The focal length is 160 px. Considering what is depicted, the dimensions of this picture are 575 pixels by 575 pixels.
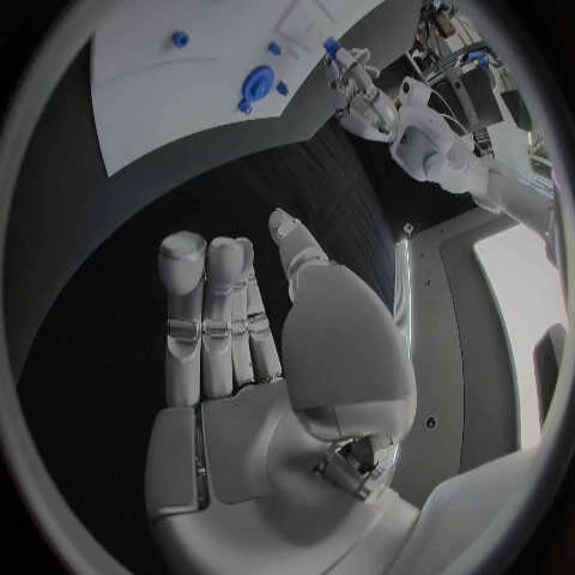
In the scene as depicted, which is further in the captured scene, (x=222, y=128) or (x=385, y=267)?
(x=385, y=267)

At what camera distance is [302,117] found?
0.406 metres

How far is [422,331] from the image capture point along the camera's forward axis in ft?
4.463

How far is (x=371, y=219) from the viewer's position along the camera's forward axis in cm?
177.5

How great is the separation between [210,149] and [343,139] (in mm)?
2356

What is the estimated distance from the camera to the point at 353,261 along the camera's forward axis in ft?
4.183

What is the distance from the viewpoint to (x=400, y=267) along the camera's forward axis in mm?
2061

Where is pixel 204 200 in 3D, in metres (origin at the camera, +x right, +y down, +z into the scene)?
(-0.325, -0.285, 0.587)

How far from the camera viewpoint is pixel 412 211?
204.4 centimetres

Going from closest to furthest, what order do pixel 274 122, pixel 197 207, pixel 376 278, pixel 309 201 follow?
pixel 274 122
pixel 197 207
pixel 309 201
pixel 376 278

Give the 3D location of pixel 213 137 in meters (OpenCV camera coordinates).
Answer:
(-0.129, -0.225, 0.237)

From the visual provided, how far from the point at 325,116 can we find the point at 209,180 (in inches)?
21.06

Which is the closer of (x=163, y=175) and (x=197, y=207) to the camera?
(x=163, y=175)

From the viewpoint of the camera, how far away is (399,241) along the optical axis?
2422 mm

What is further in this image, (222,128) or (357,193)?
(357,193)

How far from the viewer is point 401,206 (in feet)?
6.993

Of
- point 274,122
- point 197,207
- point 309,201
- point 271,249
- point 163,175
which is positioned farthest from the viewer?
point 309,201

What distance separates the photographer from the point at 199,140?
8.47 inches

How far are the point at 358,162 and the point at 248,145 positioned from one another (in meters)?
2.394

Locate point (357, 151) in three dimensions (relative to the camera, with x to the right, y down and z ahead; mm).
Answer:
(1202, -1728, 2070)

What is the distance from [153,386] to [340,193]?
5.427 feet

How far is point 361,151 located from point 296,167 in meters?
1.831

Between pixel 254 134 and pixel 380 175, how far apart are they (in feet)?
8.757
